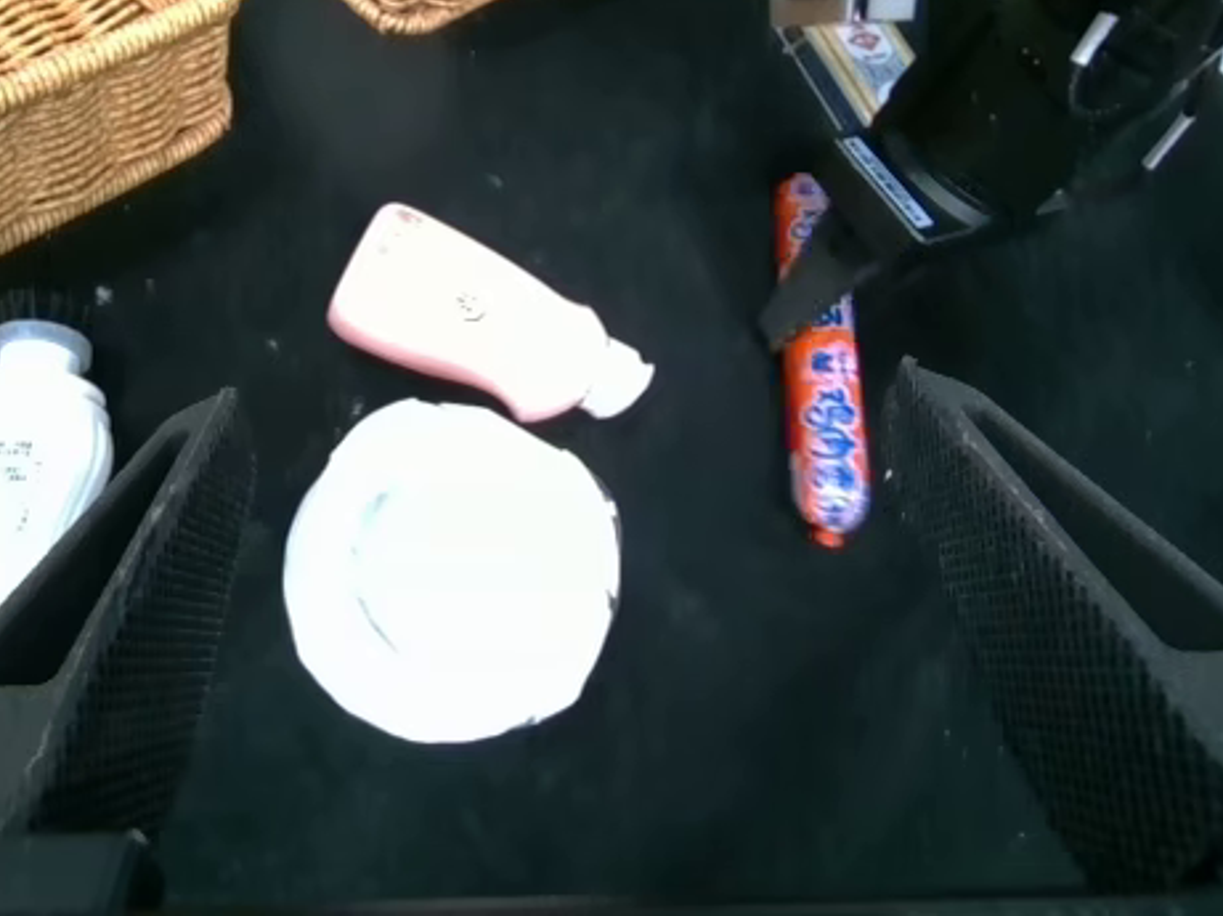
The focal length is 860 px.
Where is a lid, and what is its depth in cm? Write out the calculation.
Location: (452, 572)
Opposite edges: (376, 728), (525, 431)
Size in pixels = sqrt((525 - 376)^2 + (728 - 431)^2) = 332 px
Actual size ≈ 10.0 cm
Distance = focal length * actual size / size in pixels = 860 * 10.0 / 332 = 25.9 cm
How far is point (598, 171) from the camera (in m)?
0.373
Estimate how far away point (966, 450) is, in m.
0.102
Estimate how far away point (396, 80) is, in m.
0.357
